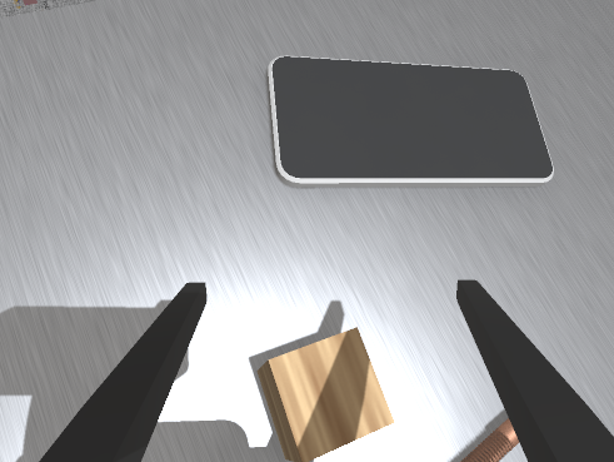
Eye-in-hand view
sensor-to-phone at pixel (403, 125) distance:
275 millimeters
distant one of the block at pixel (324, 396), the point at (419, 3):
The point at (419, 3)
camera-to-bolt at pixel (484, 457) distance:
216 millimeters
